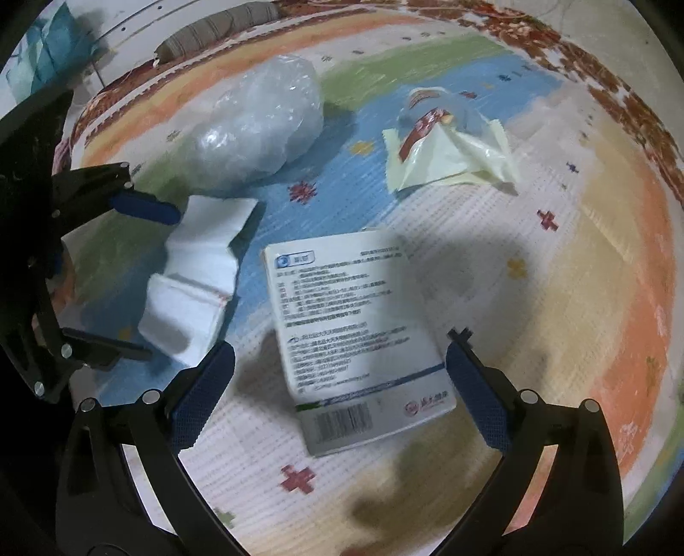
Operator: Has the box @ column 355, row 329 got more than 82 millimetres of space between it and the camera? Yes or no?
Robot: yes
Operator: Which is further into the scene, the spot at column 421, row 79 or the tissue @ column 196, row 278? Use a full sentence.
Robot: Between the spot at column 421, row 79 and the tissue @ column 196, row 278, the one lying at greater depth is the spot at column 421, row 79.
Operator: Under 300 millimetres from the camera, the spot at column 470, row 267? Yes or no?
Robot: yes
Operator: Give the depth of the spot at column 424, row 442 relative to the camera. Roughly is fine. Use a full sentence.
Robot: The spot at column 424, row 442 has a depth from the camera of 108 millimetres.
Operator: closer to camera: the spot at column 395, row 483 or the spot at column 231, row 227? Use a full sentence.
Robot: Between the spot at column 395, row 483 and the spot at column 231, row 227, the lens is nearest to the spot at column 395, row 483.
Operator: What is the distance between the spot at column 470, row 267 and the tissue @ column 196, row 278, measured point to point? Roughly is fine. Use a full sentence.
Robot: The distance from the spot at column 470, row 267 to the tissue @ column 196, row 278 is 166 millimetres.
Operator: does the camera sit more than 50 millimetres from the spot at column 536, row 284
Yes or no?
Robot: yes
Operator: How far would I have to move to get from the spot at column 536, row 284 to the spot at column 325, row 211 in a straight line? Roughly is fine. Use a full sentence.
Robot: The spot at column 325, row 211 lies at a distance from the spot at column 536, row 284 of about 148 millimetres.
